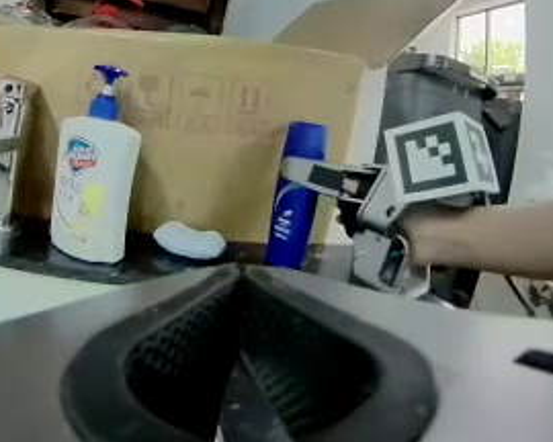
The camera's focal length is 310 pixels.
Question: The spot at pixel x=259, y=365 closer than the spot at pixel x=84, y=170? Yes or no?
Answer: yes

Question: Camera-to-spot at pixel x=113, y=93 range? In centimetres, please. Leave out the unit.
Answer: 27.7

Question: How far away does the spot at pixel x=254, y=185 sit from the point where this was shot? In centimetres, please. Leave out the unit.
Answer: 41.5

